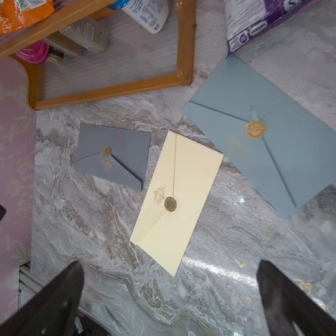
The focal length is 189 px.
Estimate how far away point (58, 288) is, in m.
0.078
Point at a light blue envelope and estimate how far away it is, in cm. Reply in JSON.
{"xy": [271, 136], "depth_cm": 26.3}
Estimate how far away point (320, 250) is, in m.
0.235
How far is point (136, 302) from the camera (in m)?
0.379
